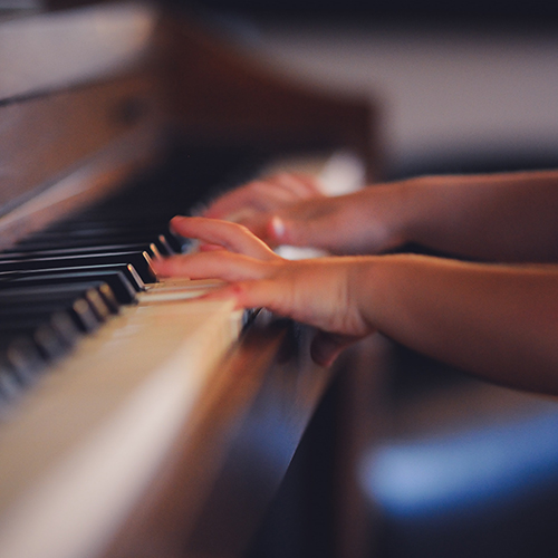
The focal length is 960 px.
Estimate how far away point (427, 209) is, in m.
0.565
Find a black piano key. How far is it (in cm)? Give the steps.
Location: (100, 237)
Edge pixels: (7, 252), (179, 241)
Apparent size = sqrt((179 - 7)**2 + (252 - 241)**2) = 172 px
Real size ~ 8.5 cm
Distance = focal length * real size / apparent size = 960 * 8.5 / 172 = 47.4 cm
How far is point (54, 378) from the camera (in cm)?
33.2
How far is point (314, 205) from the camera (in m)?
0.554
